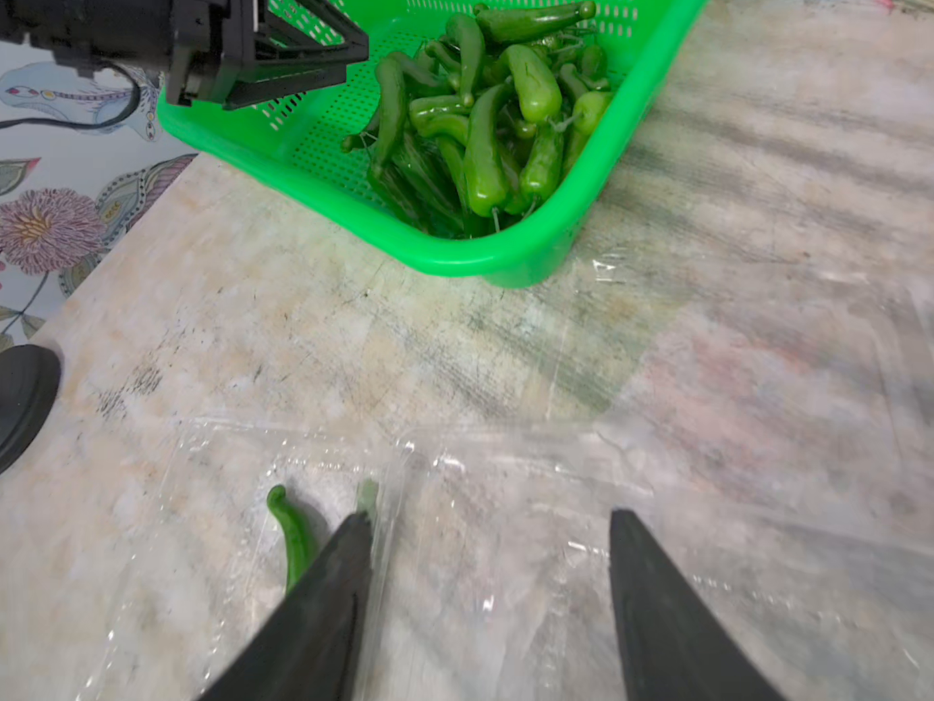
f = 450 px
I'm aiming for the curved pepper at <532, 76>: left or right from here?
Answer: Right.
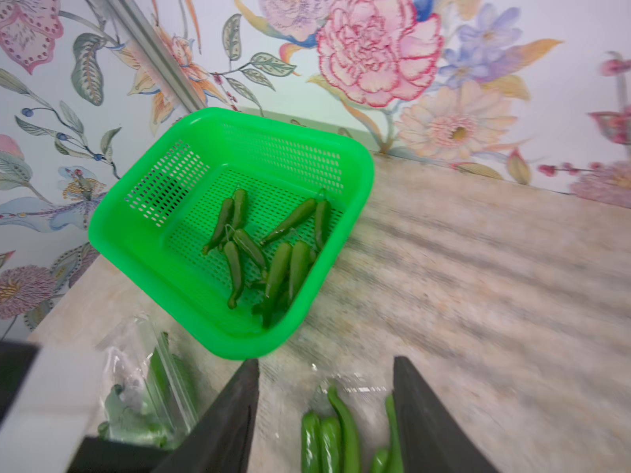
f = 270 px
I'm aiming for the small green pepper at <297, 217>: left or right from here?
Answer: Left.
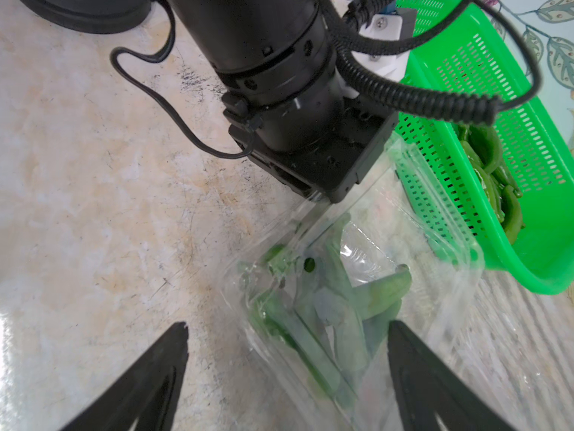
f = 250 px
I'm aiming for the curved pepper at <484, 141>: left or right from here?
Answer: Right.
